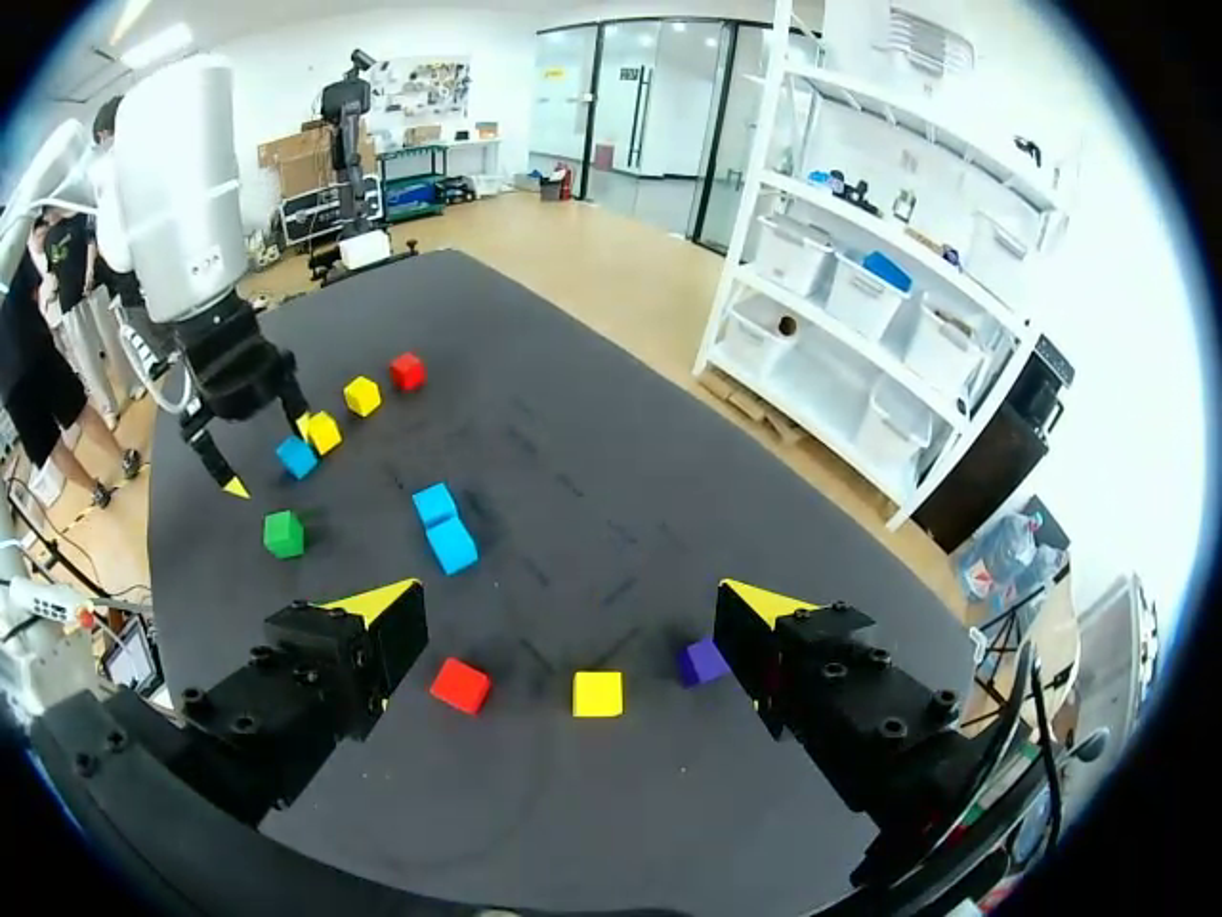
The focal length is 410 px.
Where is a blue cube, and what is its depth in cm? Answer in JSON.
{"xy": [451, 543], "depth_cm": 29.8}
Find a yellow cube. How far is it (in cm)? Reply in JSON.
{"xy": [596, 688], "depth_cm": 23.3}
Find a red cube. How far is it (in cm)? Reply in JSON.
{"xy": [461, 686], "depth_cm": 22.3}
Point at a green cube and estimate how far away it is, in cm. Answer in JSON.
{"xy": [281, 526], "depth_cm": 27.9}
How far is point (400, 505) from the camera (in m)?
0.347
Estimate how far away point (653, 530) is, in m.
0.360
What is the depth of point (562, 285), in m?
2.213
